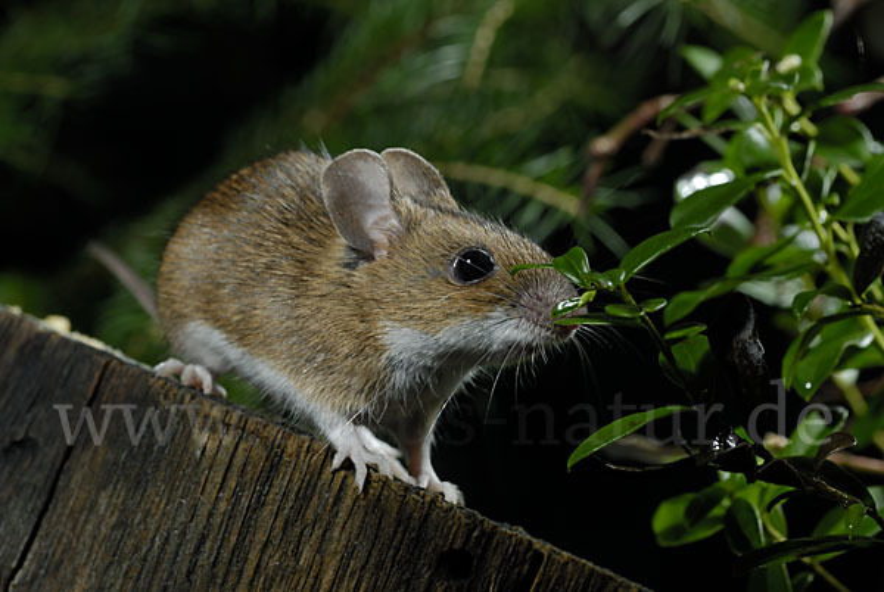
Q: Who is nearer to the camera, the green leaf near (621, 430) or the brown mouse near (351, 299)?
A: The green leaf, it seems.
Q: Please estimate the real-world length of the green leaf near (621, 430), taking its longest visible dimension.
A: I'd guess 2.0 cm.
